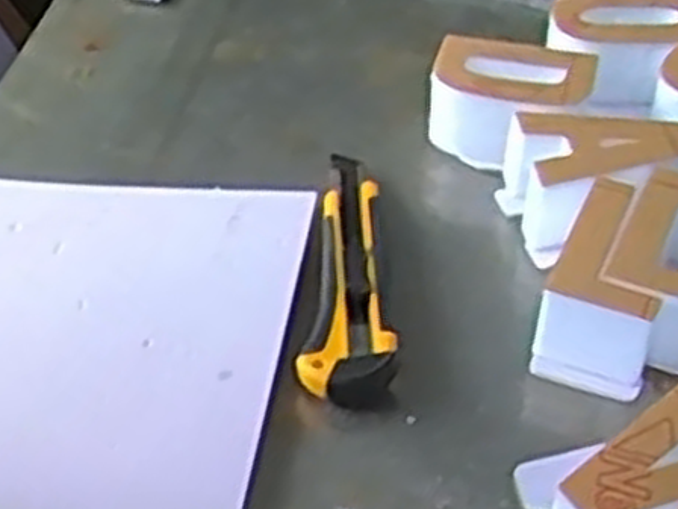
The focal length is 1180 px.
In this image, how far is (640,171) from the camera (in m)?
0.568

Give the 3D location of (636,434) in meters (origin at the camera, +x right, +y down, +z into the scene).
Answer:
(0.112, 0.068, 0.455)

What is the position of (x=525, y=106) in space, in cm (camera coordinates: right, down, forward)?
(9.7, -7.7, 62.4)

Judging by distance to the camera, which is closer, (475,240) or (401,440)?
(401,440)

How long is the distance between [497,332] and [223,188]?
0.524 ft

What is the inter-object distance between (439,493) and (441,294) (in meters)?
0.120

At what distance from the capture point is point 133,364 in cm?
53.8

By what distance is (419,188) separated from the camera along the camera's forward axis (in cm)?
63.5

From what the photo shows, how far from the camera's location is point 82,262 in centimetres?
58.2

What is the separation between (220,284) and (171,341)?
0.147ft

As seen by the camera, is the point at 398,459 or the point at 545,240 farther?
the point at 545,240

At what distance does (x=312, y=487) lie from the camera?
1.616 ft

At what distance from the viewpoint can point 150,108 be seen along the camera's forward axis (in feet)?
2.254

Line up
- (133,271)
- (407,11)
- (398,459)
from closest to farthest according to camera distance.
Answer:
1. (398,459)
2. (133,271)
3. (407,11)

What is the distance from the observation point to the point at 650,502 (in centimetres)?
43.1

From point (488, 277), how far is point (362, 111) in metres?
0.131

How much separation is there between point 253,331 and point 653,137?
0.217 meters

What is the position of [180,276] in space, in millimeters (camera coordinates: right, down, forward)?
(-77, 11, 571)

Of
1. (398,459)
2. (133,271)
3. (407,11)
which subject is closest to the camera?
(398,459)

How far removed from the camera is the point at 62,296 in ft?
1.886

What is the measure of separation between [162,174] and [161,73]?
10.6 centimetres

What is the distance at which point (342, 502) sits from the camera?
19.09 inches
